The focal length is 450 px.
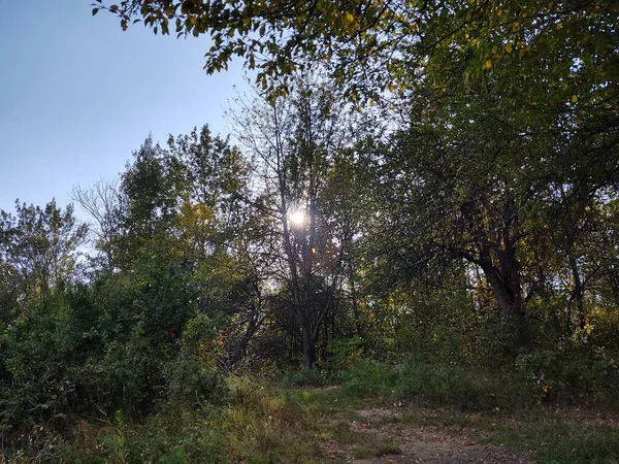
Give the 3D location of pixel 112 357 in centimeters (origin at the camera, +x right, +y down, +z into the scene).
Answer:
(-295, 188, 672)

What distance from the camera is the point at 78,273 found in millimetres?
24672

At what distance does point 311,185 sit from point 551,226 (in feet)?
32.1

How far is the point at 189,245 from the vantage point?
1831 cm

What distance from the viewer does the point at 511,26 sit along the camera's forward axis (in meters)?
3.49

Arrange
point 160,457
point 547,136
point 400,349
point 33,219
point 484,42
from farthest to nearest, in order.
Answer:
point 33,219, point 400,349, point 547,136, point 160,457, point 484,42

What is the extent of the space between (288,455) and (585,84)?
16.8ft

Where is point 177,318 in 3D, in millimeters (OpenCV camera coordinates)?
(-2204, 1443, 7504)

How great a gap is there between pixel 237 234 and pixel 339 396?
8006mm

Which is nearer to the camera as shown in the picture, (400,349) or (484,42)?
(484,42)

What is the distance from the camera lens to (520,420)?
698 cm

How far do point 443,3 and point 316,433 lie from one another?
5699 millimetres

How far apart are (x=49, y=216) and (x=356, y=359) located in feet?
83.9

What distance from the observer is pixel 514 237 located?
9711mm

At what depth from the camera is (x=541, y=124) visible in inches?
210

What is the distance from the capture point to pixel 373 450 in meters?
5.75

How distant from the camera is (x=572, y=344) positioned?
818cm

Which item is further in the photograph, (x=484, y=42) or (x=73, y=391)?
(x=73, y=391)

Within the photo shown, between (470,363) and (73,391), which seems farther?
(470,363)

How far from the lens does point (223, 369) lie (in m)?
7.52

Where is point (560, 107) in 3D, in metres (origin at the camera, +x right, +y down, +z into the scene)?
(3.04, -1.50, 5.41)

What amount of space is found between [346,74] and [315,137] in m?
10.8

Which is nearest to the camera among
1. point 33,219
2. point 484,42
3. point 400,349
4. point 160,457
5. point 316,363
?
point 484,42
